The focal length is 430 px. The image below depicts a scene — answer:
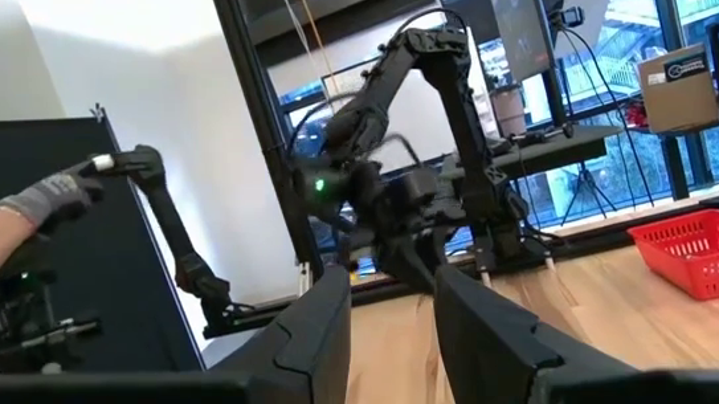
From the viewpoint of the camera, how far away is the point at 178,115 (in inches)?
126.16

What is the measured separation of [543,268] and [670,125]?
1.936 meters

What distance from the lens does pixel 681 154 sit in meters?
2.397

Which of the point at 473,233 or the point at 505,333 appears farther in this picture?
the point at 473,233

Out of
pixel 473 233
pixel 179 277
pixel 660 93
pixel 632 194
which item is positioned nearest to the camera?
pixel 473 233

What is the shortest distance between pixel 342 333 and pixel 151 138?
325.3cm

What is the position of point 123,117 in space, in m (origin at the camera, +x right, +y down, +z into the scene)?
(-1.527, -0.548, 2.772)

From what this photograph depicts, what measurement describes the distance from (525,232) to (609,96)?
3.162 metres

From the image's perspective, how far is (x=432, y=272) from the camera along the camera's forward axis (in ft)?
1.635

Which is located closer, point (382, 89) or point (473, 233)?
point (382, 89)

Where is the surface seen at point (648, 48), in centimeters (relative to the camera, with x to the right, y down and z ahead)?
(225.1, -119.8, 334.7)

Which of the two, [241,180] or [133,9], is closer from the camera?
[133,9]

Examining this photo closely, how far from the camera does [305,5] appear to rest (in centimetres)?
375.2

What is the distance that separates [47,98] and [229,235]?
167.1cm

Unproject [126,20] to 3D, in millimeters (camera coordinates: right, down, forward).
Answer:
(-1583, -1229, 2909)

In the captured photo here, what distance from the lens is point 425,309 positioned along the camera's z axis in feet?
2.303

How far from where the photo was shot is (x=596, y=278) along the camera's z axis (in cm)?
61.7

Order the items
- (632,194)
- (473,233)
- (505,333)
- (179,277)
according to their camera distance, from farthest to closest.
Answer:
(632,194), (179,277), (473,233), (505,333)

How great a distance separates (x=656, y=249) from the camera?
548 mm

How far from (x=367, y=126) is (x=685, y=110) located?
2.229 meters

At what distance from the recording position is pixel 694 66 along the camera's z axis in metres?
2.009

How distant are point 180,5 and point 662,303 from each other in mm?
3567

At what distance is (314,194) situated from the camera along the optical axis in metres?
0.482
